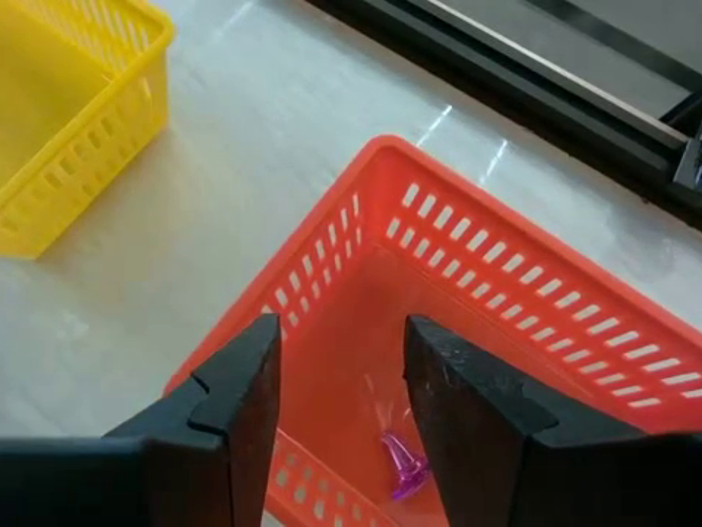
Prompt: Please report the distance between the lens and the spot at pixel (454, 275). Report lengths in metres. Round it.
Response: Maybe 0.19 meters.

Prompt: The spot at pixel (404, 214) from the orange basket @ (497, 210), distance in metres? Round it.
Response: My estimate is 0.04 meters.

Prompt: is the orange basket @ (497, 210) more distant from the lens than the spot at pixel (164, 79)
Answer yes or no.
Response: No.

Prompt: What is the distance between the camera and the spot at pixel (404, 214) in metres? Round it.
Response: It's about 0.18 meters away.

